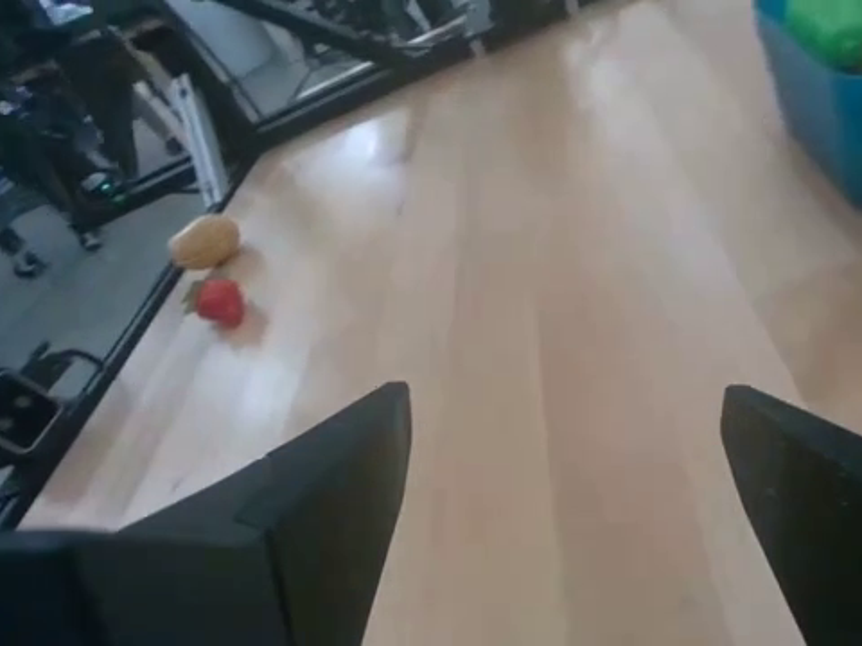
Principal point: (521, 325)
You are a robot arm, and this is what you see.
What is the position of the round green toy vegetable expressed in the camera frame? Axes: x right, y down, z forward. Answer in cm.
Answer: 14.0, -12.9, 25.9
